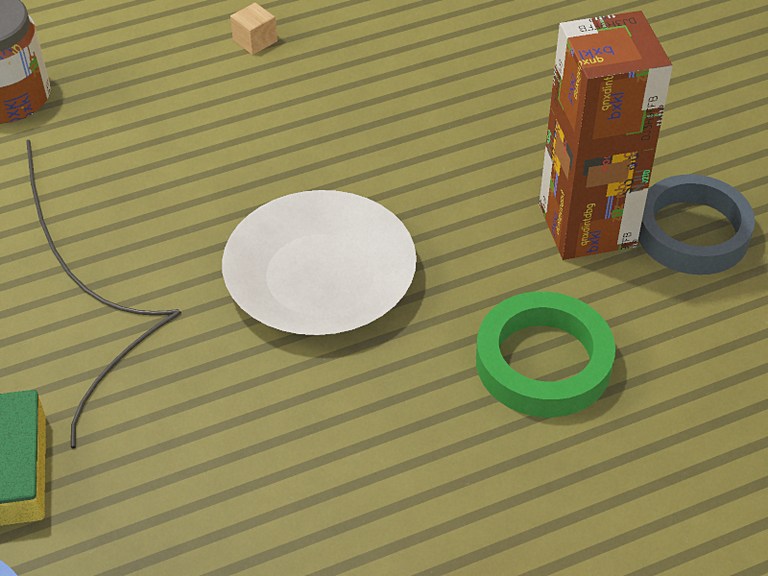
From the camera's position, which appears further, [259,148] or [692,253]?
[259,148]

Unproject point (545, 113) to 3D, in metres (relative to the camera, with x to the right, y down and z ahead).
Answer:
(0.156, -0.168, 1.287)

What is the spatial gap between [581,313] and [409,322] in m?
0.143

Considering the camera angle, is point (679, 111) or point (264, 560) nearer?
point (264, 560)

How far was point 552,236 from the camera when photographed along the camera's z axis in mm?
1182

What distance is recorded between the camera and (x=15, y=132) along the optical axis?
1277 millimetres

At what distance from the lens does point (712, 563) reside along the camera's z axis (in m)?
0.971

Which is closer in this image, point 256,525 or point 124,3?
point 256,525

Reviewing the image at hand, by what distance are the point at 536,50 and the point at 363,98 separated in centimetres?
18.8

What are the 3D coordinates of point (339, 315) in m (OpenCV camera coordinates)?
(-0.037, 0.023, 1.117)

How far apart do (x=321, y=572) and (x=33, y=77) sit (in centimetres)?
57.6

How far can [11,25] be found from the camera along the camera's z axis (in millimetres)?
1225

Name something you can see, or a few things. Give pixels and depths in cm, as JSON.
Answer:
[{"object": "box", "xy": [602, 132], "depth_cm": 105.4}]

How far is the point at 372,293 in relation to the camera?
1.132 m

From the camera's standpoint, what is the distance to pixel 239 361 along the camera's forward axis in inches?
43.09

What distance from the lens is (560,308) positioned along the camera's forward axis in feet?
3.599

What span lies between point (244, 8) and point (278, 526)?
623 mm

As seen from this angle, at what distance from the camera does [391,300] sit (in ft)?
3.640
